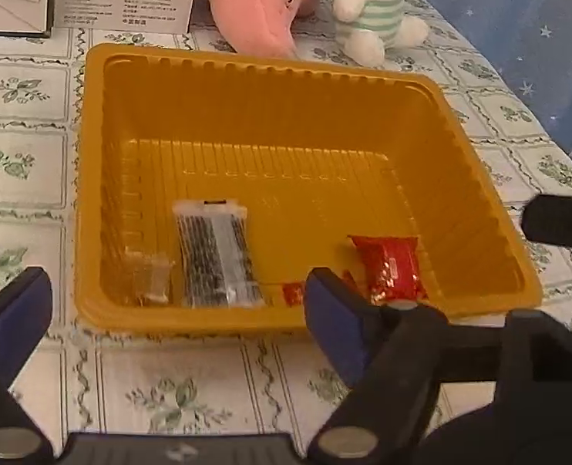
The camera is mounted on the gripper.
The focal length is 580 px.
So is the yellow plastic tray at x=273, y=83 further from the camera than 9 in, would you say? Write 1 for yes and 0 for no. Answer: 1
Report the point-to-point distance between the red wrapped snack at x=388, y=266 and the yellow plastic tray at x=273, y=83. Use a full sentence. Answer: The real-world distance between the red wrapped snack at x=388, y=266 and the yellow plastic tray at x=273, y=83 is approximately 6.0 in.
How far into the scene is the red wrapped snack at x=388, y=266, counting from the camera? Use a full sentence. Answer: From the look of it, the red wrapped snack at x=388, y=266 is 14.0 in from the camera.
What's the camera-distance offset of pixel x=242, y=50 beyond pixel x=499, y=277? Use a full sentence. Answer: Pixel x=242, y=50 is more remote from the camera than pixel x=499, y=277 by 5.4 in.
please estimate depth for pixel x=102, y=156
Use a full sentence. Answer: Measured from the camera, pixel x=102, y=156 is 11.9 in away.
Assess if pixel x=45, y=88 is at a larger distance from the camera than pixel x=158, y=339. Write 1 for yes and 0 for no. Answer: 1
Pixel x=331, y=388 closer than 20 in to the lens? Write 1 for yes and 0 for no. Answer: 1
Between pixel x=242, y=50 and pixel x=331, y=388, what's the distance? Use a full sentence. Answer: The segment joining pixel x=242, y=50 and pixel x=331, y=388 has a length of 12.0 in.
